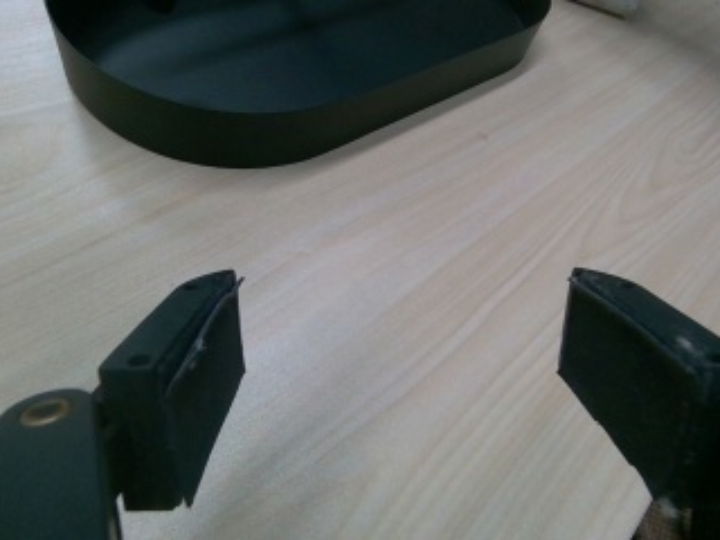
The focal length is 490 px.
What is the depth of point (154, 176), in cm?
19.3
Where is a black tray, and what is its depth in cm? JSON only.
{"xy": [237, 84], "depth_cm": 23.4}
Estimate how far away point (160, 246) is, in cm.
17.7
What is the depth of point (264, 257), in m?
0.18
